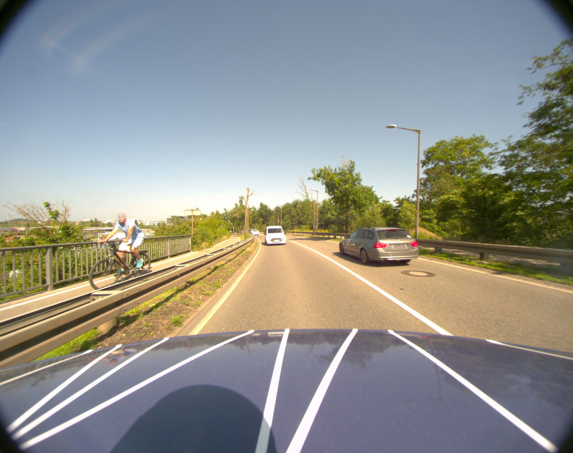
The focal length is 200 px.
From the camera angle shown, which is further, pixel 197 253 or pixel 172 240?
pixel 197 253

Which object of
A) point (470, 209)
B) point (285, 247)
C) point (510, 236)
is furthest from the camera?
point (285, 247)

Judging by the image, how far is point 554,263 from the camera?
483 centimetres

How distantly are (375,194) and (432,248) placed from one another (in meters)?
43.3

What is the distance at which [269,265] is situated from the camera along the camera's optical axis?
29.6 ft

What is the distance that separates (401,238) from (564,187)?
6967 mm

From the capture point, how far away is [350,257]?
9.10m

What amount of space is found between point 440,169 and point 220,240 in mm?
27272

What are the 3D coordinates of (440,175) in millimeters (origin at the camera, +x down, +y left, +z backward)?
(-6858, -19692, -25969)

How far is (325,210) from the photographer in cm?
5707

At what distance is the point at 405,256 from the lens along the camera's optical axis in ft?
18.3

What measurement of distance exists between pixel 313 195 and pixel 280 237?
68.2 ft

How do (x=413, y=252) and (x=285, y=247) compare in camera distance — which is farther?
(x=285, y=247)

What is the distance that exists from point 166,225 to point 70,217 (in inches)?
154

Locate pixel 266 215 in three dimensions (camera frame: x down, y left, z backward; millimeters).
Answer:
(-4587, 6930, -67255)

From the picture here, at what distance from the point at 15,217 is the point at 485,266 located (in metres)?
19.4

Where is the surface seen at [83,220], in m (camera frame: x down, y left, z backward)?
(-0.42, 11.01, -10.85)

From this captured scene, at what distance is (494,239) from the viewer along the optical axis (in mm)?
10312

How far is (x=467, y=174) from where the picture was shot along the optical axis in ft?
90.4

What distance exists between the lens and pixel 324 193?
69.2ft

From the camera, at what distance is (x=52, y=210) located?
10.9 metres

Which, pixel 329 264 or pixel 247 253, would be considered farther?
pixel 247 253

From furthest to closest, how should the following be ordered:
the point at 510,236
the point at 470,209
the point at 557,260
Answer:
the point at 470,209
the point at 510,236
the point at 557,260
